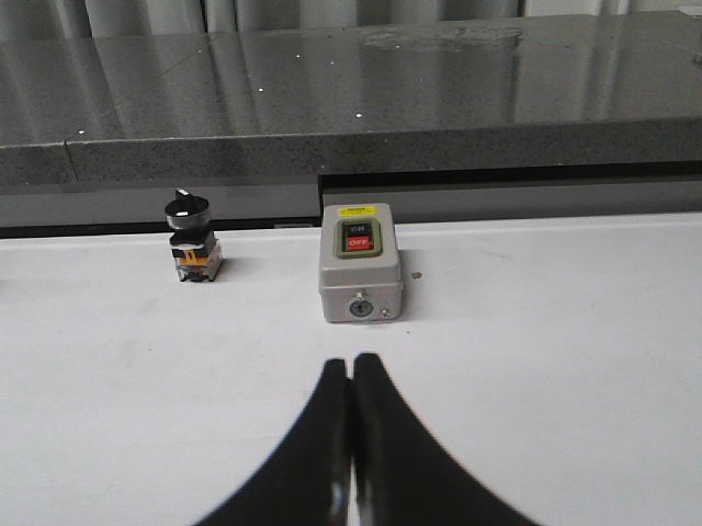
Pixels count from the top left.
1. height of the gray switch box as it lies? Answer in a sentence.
I'd say 5 centimetres.
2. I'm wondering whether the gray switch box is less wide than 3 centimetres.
Nope.
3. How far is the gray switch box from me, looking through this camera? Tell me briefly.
Somewhere near 36 centimetres.
